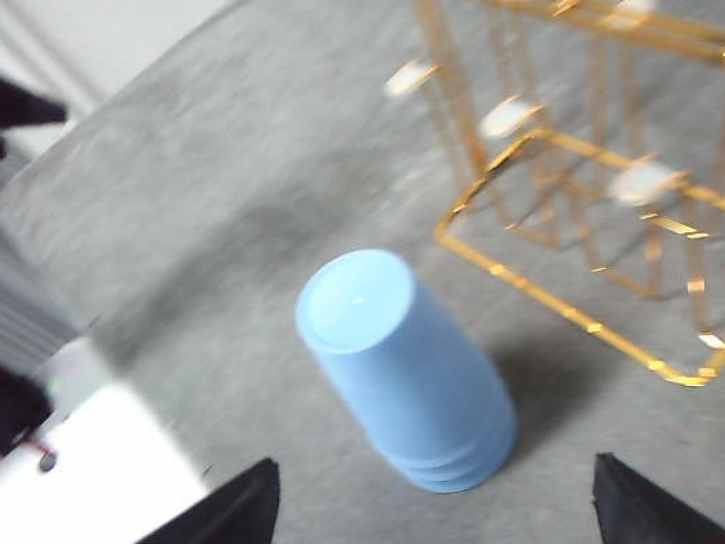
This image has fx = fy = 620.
How far does the TCP still need to travel forward to reach the level of the blue cup @ (429, 399)?
(A) 76.1 cm
(B) 163.2 cm
(C) 35.5 cm
(D) 16.5 cm
(D) 16.5 cm
How far is the blue cup @ (429, 399) laterally from where the fingertips are (cm)?
left: 0.4 cm
